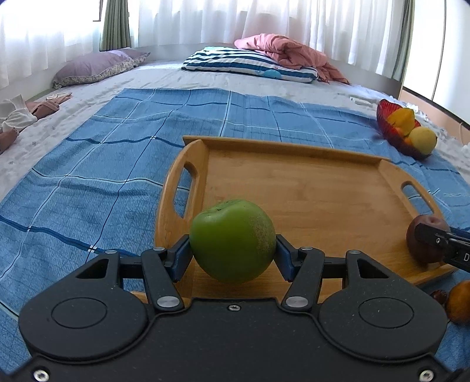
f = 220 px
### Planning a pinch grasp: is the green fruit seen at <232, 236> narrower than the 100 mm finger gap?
yes

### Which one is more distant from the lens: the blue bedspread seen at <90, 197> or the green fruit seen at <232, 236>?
the blue bedspread

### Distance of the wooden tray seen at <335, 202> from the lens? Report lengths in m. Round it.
0.25 m

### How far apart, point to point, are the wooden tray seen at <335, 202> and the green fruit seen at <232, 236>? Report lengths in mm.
186 mm

